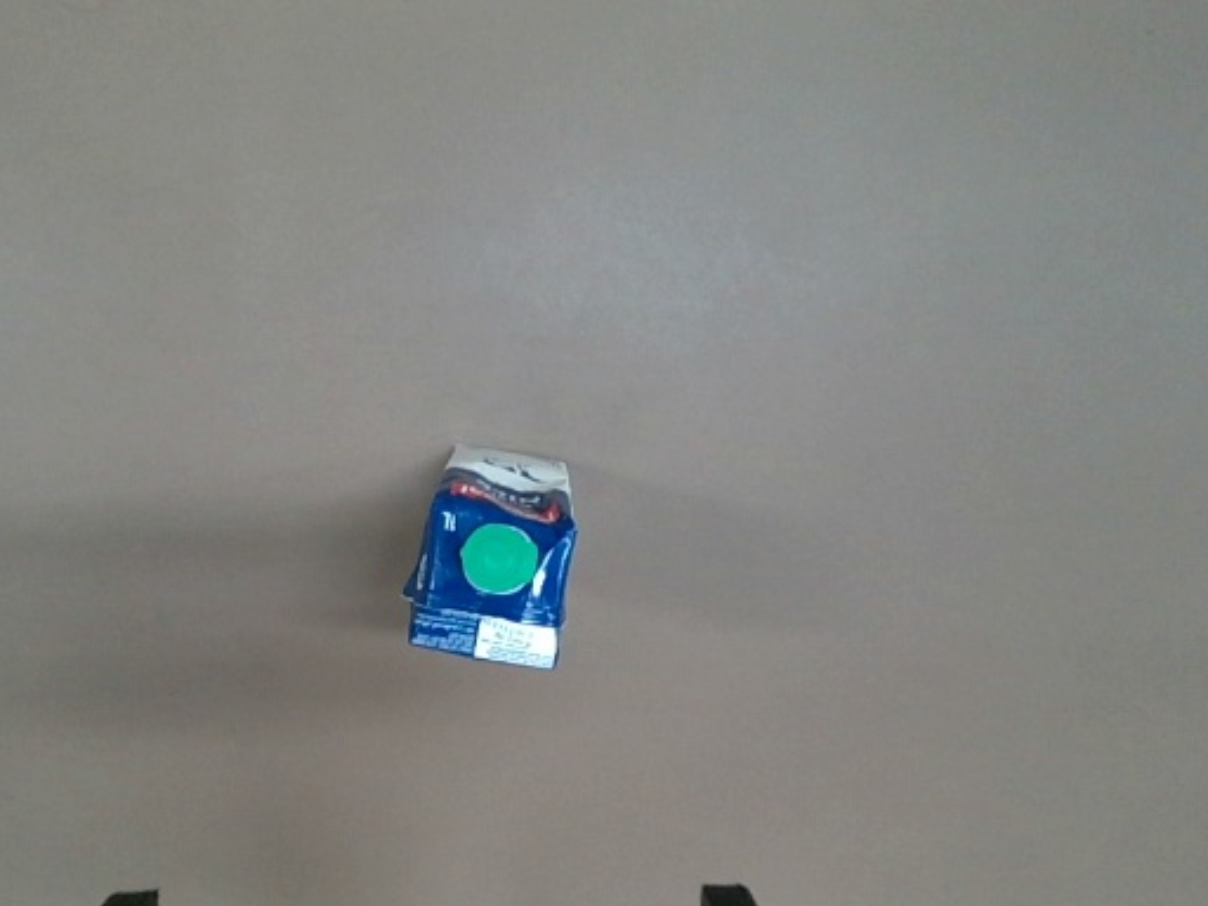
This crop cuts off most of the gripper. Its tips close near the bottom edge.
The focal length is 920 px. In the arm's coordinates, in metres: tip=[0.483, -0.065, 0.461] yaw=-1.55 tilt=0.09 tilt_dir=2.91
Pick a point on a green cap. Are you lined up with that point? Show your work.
Green cap: at (499, 555)
Where the gripper would land: (474, 585)
Gap right in the image: about 0.011 m
Gap up in the image: about 0.014 m
Image right, in the arm's axes = (cos(yaw), sin(yaw)) = (cos(-1.55), sin(-1.55)) = (0.021, -1.000)
Image up, in the arm's axes = (-sin(yaw), cos(yaw)) = (1.000, 0.021)
Move = gap right * image right + gap up * image up = 0.011 * (0.021, -1.000) + 0.014 * (1.000, 0.021) = (0.014, -0.011) m
New position = tip + move = (0.483, -0.065) + (0.014, -0.011) = (0.497, -0.076) m
Distance to move = sqrt(0.014^2 + (-0.011)^2) = 0.018 m
Lined up (within 0.02 m)? 0.018 < 0.02, so yes
